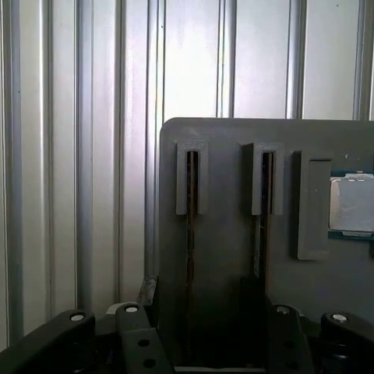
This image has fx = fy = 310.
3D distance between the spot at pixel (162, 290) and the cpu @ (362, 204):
4.6 inches.
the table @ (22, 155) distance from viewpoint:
6.7 inches.
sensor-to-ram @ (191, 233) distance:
6.6 inches.
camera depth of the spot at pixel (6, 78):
6.6 inches.
